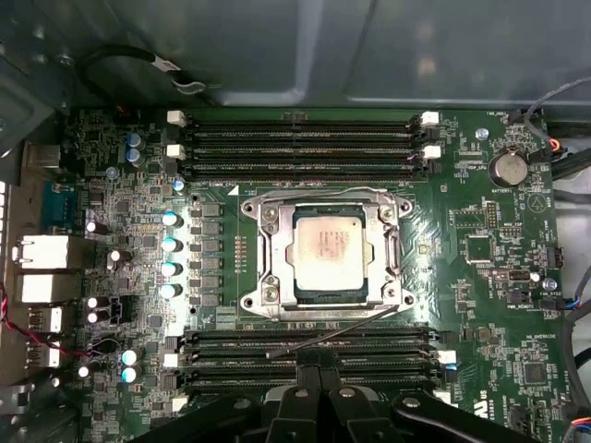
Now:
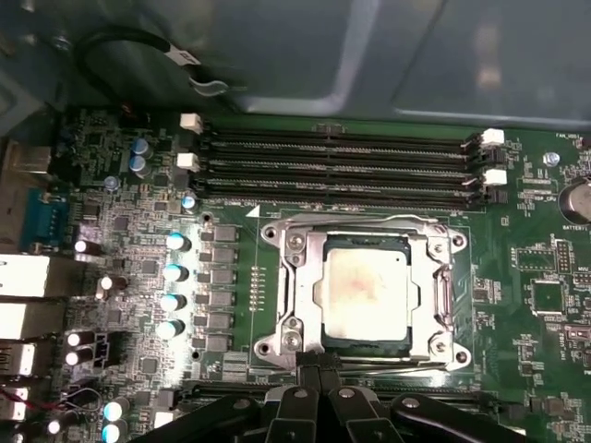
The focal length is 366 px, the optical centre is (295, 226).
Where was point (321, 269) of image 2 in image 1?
[292, 235]
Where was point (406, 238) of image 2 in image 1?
[361, 206]
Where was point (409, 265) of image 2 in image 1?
[364, 228]
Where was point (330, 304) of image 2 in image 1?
[300, 263]
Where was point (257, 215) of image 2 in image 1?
[236, 193]
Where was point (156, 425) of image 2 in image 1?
[165, 367]
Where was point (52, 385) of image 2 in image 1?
[76, 341]
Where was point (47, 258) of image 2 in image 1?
[66, 237]
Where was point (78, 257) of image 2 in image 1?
[89, 236]
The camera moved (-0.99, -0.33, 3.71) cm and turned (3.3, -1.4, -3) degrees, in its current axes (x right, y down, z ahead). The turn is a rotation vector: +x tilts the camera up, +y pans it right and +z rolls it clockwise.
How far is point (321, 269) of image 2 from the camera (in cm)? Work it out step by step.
Same point in image 1: (292, 235)
Lens distortion: small
With the camera's turn undone = (292, 235) rotated by (-3.3, 1.4, 3) degrees = (300, 256)
Parallax in x = 300 − 321 = -21 px
Pixels from centre = 300 − 295 = 5 px
Depth = (focal length × move right − pixels from centre × move ahead) ÷ parallax = (366 × (-0.99) − 5 × 3.71) ÷ (-21) = (-362.34 − 18.55) ÷ (-21) = -380.89 ÷ (-21) = 18.1 cm
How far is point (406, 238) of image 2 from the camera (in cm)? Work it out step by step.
Same point in image 1: (361, 206)
Lens distortion: small
With the camera's turn undone = (361, 206) rotated by (-3.3, 1.4, 3) degrees = (371, 231)
Parallax in x = 371 − 406 = -35 px
Pixels from centre = 371 − 295 = 76 px
Depth = (focal length × move right − pixels from centre × move ahead) ÷ parallax = (366 × (-0.99) − 76 × 3.71) ÷ (-35) = (-362.34 − 281.96) ÷ (-35) = -644.3 ÷ (-35) = 18.4 cm
